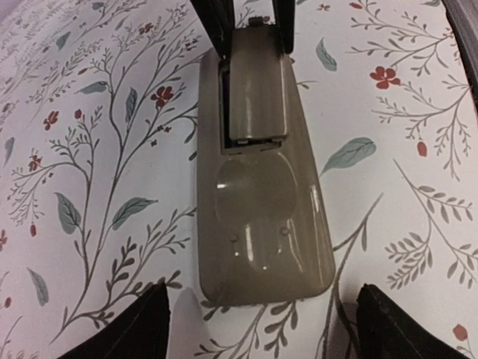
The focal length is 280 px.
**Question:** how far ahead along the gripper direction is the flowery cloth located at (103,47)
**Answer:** 15.7 centimetres

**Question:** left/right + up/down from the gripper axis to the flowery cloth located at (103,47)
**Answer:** left 13.4 centimetres / up 8.5 centimetres

